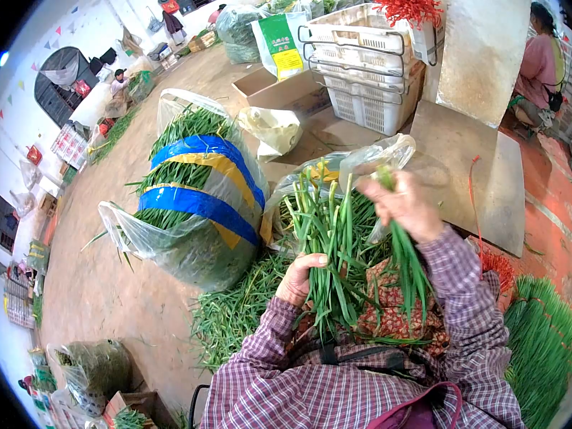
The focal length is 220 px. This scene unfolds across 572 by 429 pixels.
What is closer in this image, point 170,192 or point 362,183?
point 362,183

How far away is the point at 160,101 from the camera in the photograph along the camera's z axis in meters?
0.551

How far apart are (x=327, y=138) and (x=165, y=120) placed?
2.660ft

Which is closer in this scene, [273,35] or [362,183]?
[362,183]

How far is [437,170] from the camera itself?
471 mm

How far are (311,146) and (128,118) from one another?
326.3cm

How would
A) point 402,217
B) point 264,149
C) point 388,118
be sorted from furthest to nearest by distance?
point 264,149 → point 388,118 → point 402,217

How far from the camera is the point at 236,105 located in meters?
1.627

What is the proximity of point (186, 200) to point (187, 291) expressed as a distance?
67.7 cm

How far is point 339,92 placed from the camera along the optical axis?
3.199 feet

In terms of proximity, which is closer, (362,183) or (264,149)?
(362,183)

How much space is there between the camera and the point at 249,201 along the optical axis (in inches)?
28.16

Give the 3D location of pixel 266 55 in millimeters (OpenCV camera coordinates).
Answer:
(-132, -916, 1030)

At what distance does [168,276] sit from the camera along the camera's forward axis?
1.057 meters

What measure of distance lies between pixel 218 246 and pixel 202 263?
0.246ft

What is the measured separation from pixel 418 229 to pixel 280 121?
3.013 feet

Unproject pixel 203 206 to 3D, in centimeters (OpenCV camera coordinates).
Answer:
(-20.6, -2.0, 52.2)

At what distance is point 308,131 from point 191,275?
96.3 centimetres

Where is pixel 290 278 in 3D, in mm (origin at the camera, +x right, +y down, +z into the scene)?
(6, 110, 371)

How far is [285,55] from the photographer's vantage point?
3.335 ft

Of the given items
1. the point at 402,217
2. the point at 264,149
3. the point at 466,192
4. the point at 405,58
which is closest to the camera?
the point at 402,217

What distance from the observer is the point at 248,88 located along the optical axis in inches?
44.82

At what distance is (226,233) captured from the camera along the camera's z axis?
61.2 centimetres
